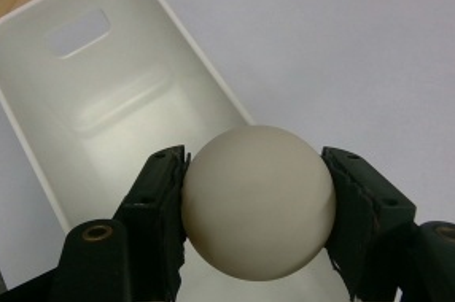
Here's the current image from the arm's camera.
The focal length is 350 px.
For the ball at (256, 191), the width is 3.9 cm.
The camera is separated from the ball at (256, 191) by 8.4 cm.
